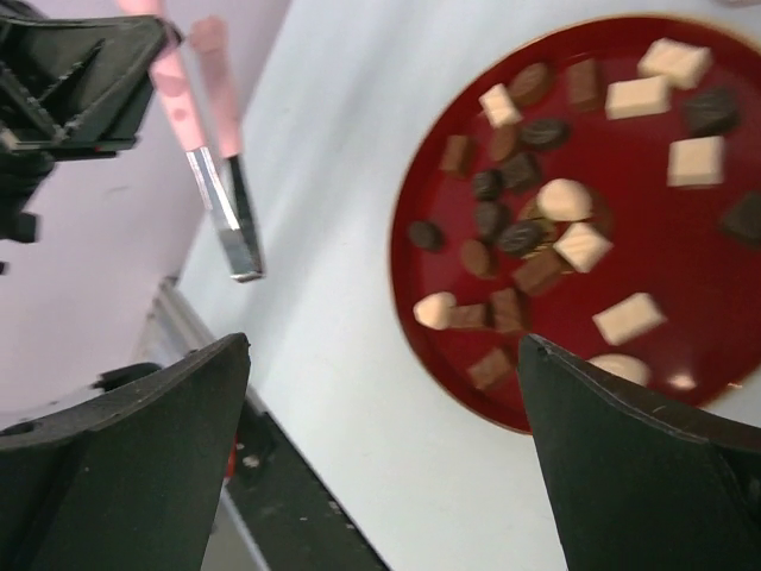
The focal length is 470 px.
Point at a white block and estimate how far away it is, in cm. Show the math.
Position in the image: (635, 315)
Edges: (601, 334), (654, 305)
Span in the image = sqrt((654 - 601)**2 + (334 - 305)**2) = 60 px
Actual span ~ 3.6 cm
Depth = focal length * actual span / span in the image = 470 * 3.6 / 60 = 28.2 cm
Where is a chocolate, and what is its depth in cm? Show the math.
Position in the image: (709, 113)
Edges: (704, 92), (717, 134)
Span in the image = sqrt((717 - 704)**2 + (134 - 92)**2) = 44 px
Actual span ~ 2.7 cm
Depth = focal length * actual span / span in the image = 470 * 2.7 / 44 = 28.8 cm
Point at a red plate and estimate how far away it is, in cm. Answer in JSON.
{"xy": [672, 255], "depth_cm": 29.6}
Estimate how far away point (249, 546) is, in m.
0.522
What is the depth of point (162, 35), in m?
0.243
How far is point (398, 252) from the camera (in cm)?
42.5
